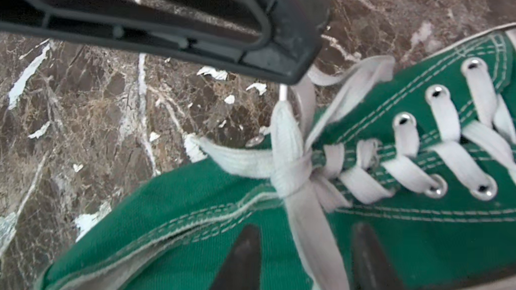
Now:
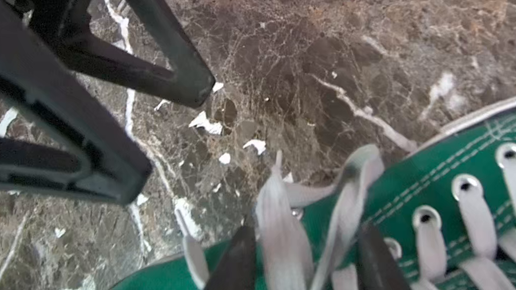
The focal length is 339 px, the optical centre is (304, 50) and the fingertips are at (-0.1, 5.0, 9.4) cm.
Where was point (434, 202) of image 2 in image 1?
[410, 108]
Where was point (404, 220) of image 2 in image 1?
[386, 124]
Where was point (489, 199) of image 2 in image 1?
[455, 100]
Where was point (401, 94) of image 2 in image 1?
[386, 41]
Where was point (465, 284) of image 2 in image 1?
[434, 160]
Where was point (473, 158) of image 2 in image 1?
[443, 72]
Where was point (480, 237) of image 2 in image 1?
[447, 128]
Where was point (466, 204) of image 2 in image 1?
[436, 106]
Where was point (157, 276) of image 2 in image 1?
[174, 174]
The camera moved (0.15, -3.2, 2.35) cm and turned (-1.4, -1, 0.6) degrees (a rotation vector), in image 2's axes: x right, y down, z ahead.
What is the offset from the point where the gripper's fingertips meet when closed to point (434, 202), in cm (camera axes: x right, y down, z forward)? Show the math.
Same point in image 1: (410, 108)
Lens distortion: small
Without the rotation = (410, 108) rotated by (1.4, 1, -0.6) degrees = (417, 99)
Parallax in y = 99 - 202 = -103 px
Pixels from centre = 99 - 50 = 49 px
Depth = (focal length * move down - pixels from centre * move ahead) / parallax = (339 * (-3.2) - 49 * 2.35) / (-103) = (-1084.8 - 115.15) / (-103) = -1199.95 / (-103) = 11.7 cm
Right of the camera ≈ 4.5 cm
Down from the camera ≈ 4.9 cm
Offset = (right, down, depth) - fingertips = (4.5, 4.9, 11.7) - (-0.1, 5.0, 9.4) = (4.6, -0.1, 2.3) cm
Between the fingers? no
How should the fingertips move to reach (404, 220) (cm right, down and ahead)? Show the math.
Same point in image 1: (386, 124)
Lens distortion: small
Without the rotation = (386, 124) rotated by (1.4, 1, -0.6) degrees = (393, 115)
Parallax in y = 115 - 220 = -105 px
Pixels from centre = 115 - 50 = 65 px
Depth = (focal length * move down - pixels from centre * move ahead) / parallax = (339 * (-3.2) - 65 * 2.35) / (-105) = (-1084.8 - 152.75) / (-105) = -1237.55 / (-105) = 11.8 cm
Right of the camera ≈ 3.5 cm
Down from the camera ≈ 5.5 cm
Offset = (right, down, depth) - fingertips = (3.5, 5.5, 11.8) - (-0.1, 5.0, 9.4) = (3.6, 0.5, 2.4) cm
Between the fingers? no
